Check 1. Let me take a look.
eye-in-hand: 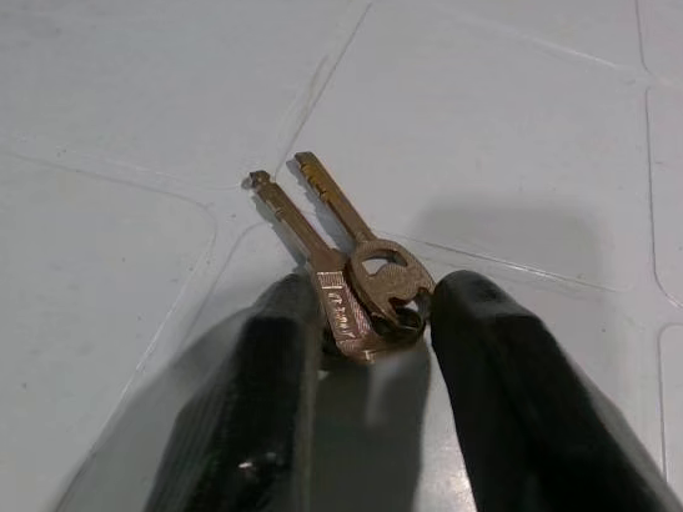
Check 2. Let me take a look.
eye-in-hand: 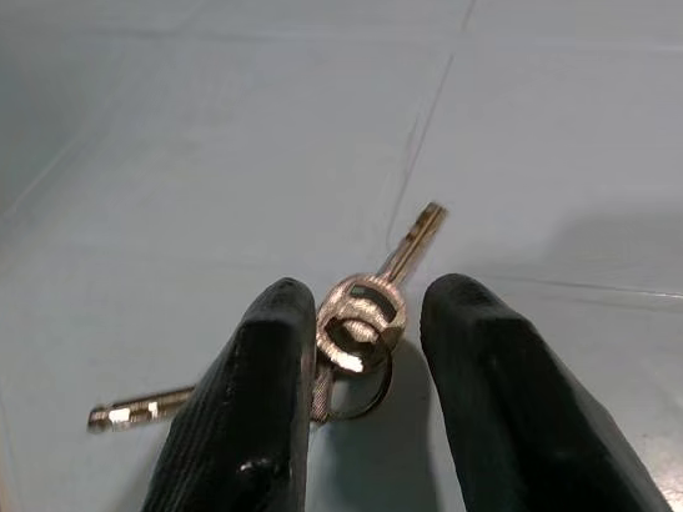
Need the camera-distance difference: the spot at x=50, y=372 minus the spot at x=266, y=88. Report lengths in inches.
-2.5
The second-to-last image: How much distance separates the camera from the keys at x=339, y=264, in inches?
4.8
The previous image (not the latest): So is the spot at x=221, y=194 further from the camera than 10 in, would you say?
no
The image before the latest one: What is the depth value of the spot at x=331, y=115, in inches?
5.8
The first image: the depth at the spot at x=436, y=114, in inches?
6.2
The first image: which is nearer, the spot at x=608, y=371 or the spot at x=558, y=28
spot at x=608, y=371
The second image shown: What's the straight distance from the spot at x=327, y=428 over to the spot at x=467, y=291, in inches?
1.6
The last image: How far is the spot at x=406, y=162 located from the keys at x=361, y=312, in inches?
2.1
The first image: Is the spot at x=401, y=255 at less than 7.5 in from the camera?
yes
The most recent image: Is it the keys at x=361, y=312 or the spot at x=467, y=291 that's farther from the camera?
keys at x=361, y=312
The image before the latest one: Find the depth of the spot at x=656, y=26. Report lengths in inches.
8.9
